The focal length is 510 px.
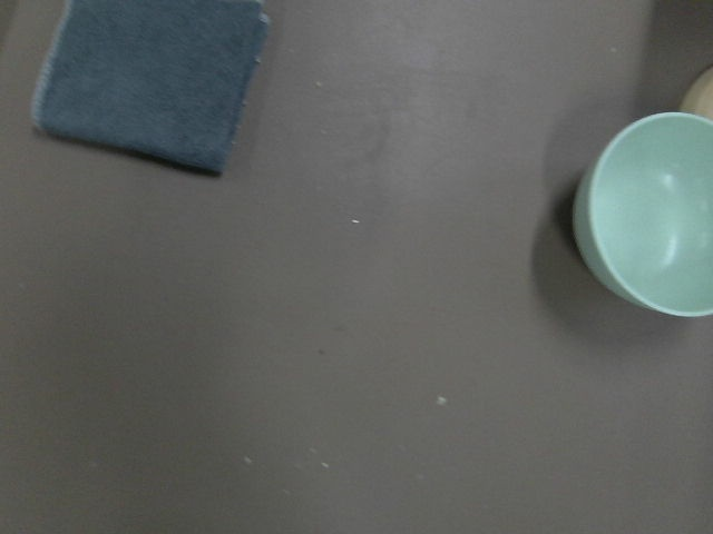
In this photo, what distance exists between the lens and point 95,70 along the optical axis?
1.091 feet

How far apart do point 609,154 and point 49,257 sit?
1.174 ft

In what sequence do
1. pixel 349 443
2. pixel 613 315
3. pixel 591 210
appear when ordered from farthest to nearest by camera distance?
pixel 613 315
pixel 349 443
pixel 591 210

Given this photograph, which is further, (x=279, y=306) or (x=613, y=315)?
(x=613, y=315)

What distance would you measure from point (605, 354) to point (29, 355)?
386 mm

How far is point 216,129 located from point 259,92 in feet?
0.139

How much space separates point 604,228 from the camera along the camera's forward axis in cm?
36.8

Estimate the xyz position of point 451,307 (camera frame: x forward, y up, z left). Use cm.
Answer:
(35.8, -2.9, -6.5)

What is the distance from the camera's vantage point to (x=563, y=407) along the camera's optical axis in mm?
363

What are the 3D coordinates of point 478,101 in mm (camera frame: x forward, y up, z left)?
(374, 119, -87)

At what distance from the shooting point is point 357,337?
0.348 meters

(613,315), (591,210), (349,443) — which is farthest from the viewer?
(613,315)

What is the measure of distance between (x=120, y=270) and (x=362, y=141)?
18.2 cm

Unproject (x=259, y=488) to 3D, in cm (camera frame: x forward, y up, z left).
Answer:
(33.2, -14.4, 6.4)

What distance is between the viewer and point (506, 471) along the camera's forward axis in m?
0.353

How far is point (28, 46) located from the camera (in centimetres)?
33.7

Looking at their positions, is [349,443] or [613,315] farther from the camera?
[613,315]

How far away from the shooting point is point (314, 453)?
13.31 inches

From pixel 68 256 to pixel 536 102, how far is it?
0.340m

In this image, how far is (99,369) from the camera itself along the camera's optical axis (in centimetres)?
32.6

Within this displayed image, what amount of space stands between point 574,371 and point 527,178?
14.2 cm

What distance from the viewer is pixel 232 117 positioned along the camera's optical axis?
0.341 metres
